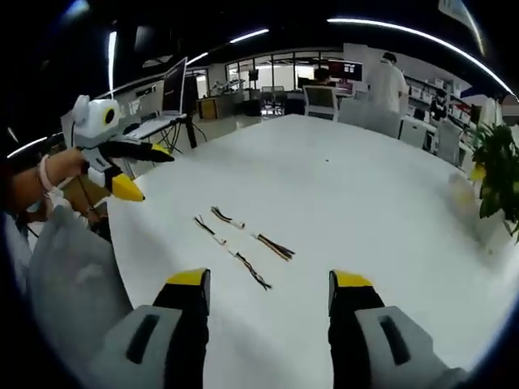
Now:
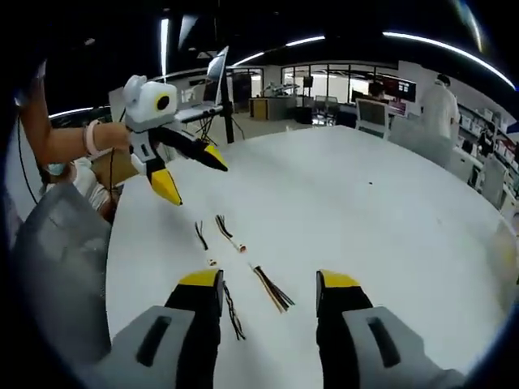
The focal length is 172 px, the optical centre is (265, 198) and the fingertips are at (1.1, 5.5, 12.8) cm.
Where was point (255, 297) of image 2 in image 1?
[265, 256]
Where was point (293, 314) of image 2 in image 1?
[296, 263]
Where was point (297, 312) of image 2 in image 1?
[298, 262]
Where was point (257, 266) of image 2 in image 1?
[259, 234]
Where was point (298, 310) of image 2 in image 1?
[299, 261]
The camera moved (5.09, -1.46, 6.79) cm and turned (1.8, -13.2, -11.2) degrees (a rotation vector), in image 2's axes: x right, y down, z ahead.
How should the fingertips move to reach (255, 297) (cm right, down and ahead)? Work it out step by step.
Match in image 1: (265, 256)
Lens distortion: large, but it has little effect on this depth
Corrected for the turn = (265, 256) rotated by (-1.8, 13.2, 11.2) degrees = (293, 266)
Parallax in x = 293 − 255 = 38 px
Pixels from centre = 293 − 265 = 28 px
Depth = (focal length × move right − pixels from centre × move ahead) / parallax = (172 × 5.09 − 28 × 6.79) / 38 = (875.48 − 190.12) / 38 = 685.36 / 38 = 18.0 cm
Right of the camera ≈ -1.2 cm
Down from the camera ≈ 11.8 cm
Offset = (right, down, depth) − fingertips = (-1.2, 11.8, 18.0) − (1.1, 5.5, 12.8) = (-2.3, 6.3, 5.2) cm
Between the fingers? no
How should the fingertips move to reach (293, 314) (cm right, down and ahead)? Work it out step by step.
Match in image 1: (296, 263)
Lens distortion: too large to triangulate
Depth ≈ 15.7 cm
Right of the camera ≈ 3.2 cm
Down from the camera ≈ 12.8 cm
Offset = (right, down, depth) − fingertips = (3.2, 12.8, 15.7) − (1.1, 5.5, 12.8) = (2.1, 7.3, 2.9) cm
Between the fingers? no
